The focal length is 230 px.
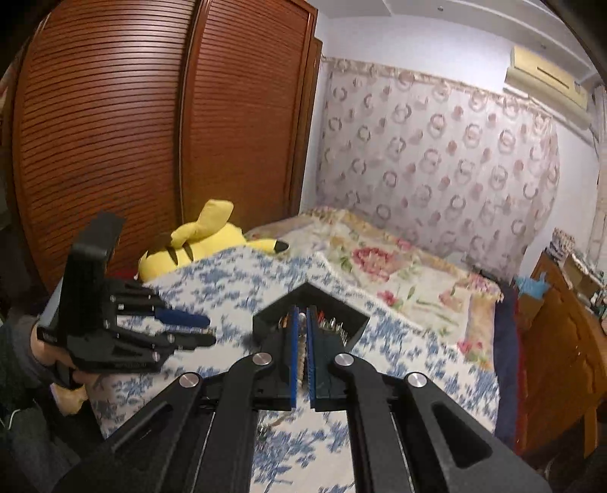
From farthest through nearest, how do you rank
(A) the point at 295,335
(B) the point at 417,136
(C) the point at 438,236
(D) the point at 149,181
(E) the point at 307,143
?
(E) the point at 307,143
(C) the point at 438,236
(B) the point at 417,136
(D) the point at 149,181
(A) the point at 295,335

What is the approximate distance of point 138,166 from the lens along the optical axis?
0.668 m

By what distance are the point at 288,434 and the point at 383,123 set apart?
2204 millimetres

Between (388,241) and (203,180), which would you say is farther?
(388,241)

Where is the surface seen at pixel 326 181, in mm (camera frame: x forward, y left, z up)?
(2319, -246, 769)

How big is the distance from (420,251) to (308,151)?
151.3 cm

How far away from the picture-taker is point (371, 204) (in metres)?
2.122

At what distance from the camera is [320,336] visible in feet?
0.313

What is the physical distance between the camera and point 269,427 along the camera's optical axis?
0.229 m

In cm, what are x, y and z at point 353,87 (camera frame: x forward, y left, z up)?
(174.3, -48.2, 158.9)

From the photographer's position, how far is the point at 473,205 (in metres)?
1.548

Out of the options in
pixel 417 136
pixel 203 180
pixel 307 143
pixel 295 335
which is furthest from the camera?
pixel 307 143

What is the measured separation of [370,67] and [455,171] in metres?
1.226

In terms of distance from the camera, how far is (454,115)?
1.360m

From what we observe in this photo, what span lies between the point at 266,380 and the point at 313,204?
250.7cm

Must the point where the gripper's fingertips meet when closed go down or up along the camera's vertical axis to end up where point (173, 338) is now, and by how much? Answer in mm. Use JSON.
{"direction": "down", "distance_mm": 38}

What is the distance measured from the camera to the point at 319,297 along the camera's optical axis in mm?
396

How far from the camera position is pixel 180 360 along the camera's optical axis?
0.289 metres

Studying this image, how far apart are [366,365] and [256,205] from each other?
4.157 ft

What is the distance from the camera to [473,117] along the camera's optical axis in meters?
1.267

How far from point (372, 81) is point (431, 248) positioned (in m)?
1.649

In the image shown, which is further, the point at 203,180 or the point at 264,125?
the point at 264,125

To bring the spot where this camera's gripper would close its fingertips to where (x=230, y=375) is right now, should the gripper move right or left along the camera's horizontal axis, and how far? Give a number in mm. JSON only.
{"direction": "left", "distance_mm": 26}

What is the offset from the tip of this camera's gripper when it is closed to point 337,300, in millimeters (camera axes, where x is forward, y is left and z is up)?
(246, -57, -36)

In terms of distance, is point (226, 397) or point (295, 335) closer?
point (226, 397)

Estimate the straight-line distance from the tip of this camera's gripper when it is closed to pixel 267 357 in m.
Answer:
0.050

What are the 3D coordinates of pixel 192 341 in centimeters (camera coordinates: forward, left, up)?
(19.3, 10.4, -8.1)
